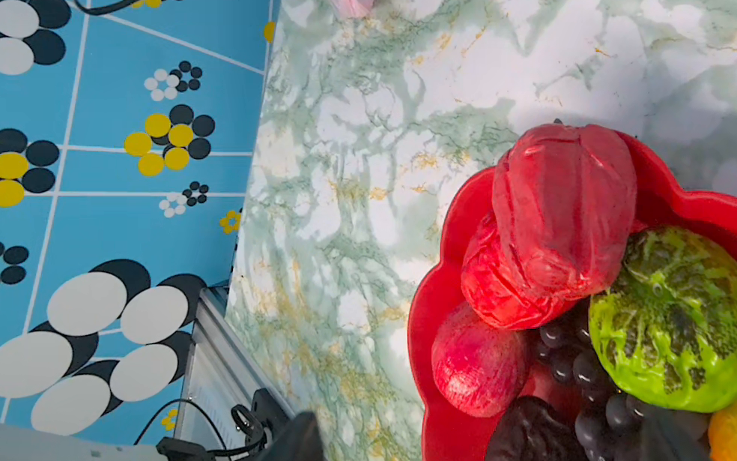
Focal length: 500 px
camera-to-topmost red fruit at 563,204 distance: 199 mm
point 558,333 z-depth: 274 mm
point 452,13 camera range: 378 mm
point 350,444 range from camera: 502 mm
depth at point 230,402: 704 mm
point 712,274 camera distance: 186 mm
point 389,347 camera range: 453 mm
direct distance the topmost red fruit at 563,204–point 558,333: 102 mm
